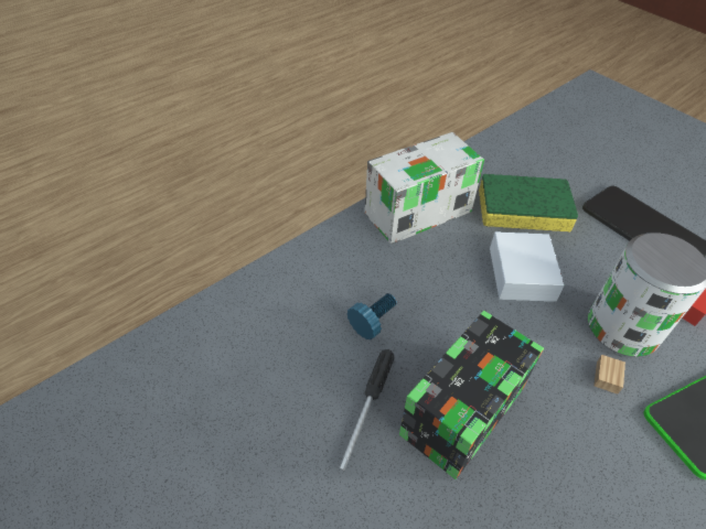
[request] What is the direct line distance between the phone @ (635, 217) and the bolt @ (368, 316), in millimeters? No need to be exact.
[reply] 383 mm
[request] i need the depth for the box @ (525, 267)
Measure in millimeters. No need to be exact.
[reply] 601 mm
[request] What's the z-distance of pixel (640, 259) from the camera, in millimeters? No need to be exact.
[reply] 502 mm
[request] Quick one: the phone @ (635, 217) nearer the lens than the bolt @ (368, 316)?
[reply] Nope
